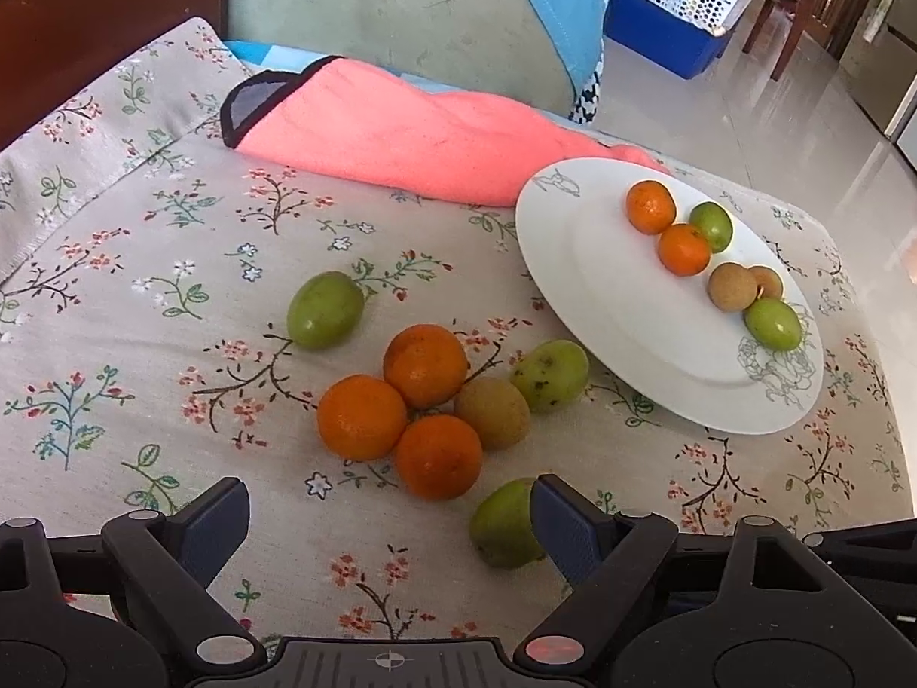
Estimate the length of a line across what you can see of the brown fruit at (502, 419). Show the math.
Actual size ~ 2.9 cm
Opposite edges: (469, 382), (521, 441)
Size in the image = sqrt((521 - 469)**2 + (441 - 382)**2) = 79 px
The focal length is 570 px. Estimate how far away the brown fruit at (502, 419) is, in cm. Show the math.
Depth = focal length * actual size / size in the image = 570 * 2.9 / 79 = 20.9 cm
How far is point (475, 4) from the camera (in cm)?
37.8
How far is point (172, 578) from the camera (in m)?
0.077
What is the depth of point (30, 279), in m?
0.240
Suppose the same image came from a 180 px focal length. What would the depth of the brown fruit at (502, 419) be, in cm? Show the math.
Depth = focal length * actual size / size in the image = 180 * 2.9 / 79 = 6.6 cm
